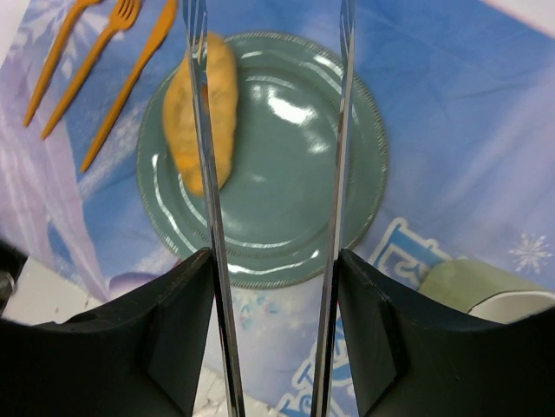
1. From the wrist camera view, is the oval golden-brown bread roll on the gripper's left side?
yes
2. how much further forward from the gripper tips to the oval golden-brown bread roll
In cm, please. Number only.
14.9
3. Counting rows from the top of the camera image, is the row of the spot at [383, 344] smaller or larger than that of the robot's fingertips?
larger
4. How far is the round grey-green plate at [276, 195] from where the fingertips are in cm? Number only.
15.9
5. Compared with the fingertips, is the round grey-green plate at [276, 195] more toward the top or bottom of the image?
top
